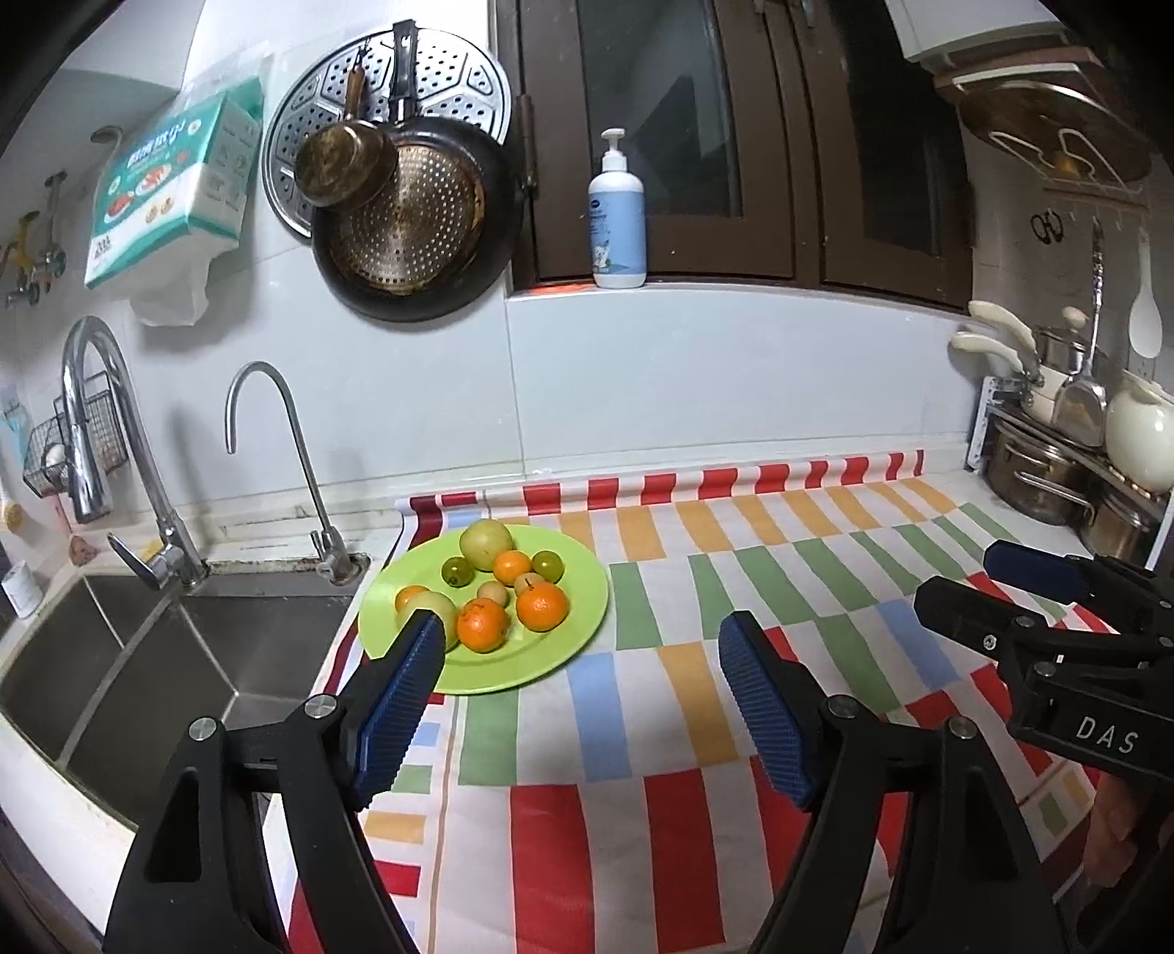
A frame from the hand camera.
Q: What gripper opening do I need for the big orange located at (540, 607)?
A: 4.1 centimetres
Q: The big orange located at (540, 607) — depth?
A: 33.9 centimetres
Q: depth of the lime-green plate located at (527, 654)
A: 32.3 centimetres
